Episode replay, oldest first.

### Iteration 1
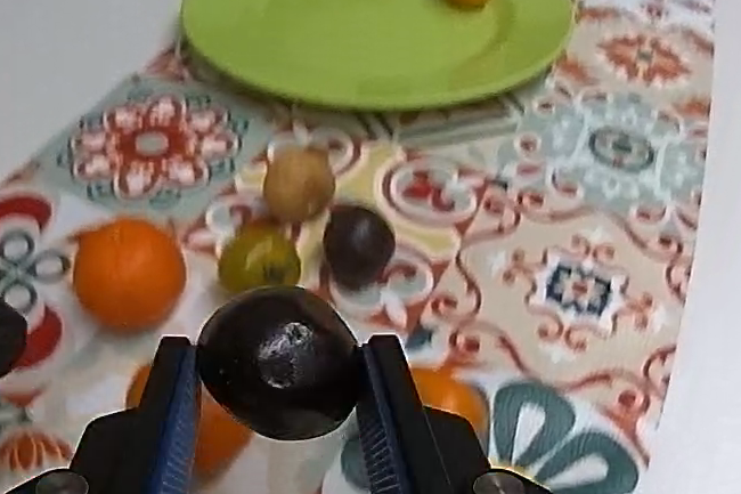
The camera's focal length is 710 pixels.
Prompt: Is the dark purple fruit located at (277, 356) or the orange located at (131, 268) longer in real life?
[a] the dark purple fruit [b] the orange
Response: [b]

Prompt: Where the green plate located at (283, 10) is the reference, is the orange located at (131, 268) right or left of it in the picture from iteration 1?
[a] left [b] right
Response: [a]

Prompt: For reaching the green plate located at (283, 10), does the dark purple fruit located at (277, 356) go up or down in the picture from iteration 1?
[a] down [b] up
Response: [b]


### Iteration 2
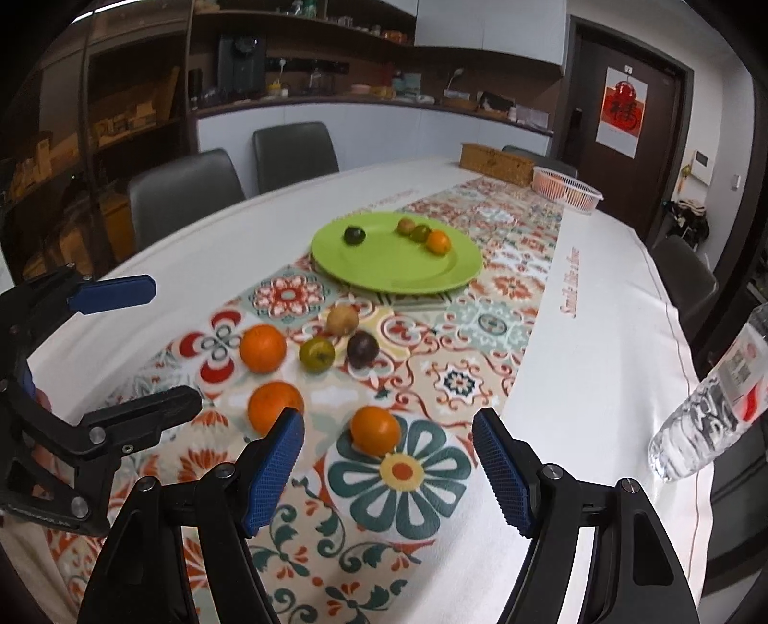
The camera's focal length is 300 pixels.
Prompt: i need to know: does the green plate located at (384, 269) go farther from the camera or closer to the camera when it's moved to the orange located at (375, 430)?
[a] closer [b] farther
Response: [a]

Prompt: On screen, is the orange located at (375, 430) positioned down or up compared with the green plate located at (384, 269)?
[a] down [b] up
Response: [a]

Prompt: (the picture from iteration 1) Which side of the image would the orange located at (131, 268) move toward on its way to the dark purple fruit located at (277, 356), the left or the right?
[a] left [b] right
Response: [b]

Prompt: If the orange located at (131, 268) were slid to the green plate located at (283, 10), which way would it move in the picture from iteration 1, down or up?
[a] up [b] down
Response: [a]

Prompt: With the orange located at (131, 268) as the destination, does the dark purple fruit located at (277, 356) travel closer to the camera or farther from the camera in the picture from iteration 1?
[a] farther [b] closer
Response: [a]

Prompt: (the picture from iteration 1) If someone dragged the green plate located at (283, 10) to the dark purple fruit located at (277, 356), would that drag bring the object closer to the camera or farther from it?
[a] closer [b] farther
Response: [a]

